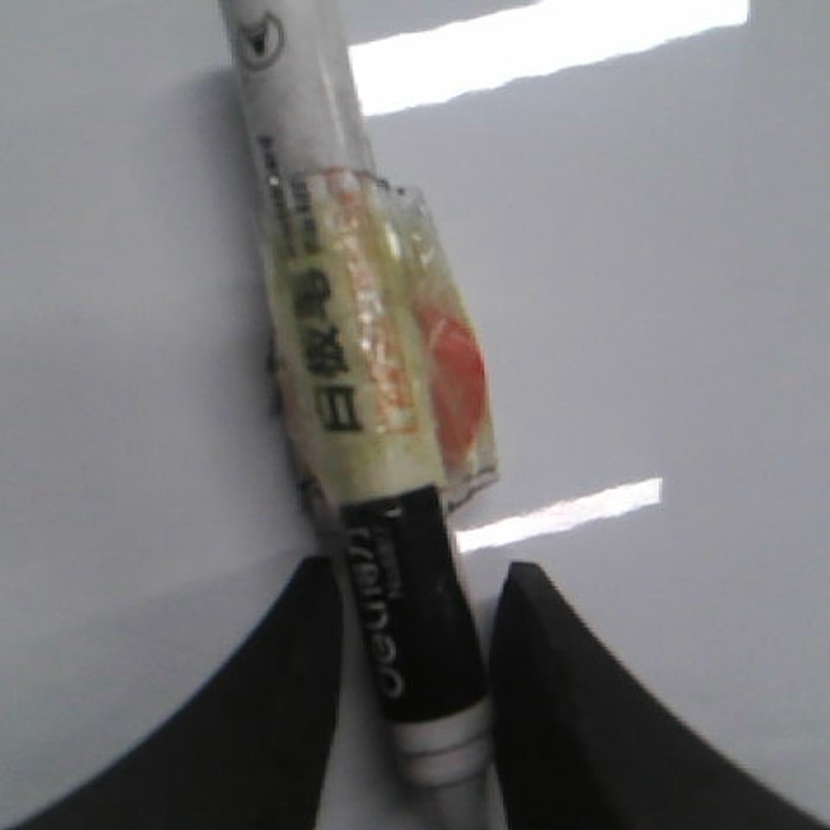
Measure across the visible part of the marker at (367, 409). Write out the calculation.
True span ≈ 2.0 cm
Opposite edges: (290, 430), (442, 390)
Span in pixels = √((442 - 290)² + (430 - 390)²) = 157 px
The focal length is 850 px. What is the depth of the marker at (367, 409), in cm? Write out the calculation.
Distance = focal length · true span / span in pixels = 850 · 2.0 / 157 = 10.8 cm
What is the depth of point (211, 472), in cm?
12.1
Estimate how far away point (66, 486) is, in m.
0.119
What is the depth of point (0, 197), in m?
0.122
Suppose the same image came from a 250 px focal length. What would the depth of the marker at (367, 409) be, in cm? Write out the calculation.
Distance = focal length · true span / span in pixels = 250 · 2.0 / 157 = 3.2 cm
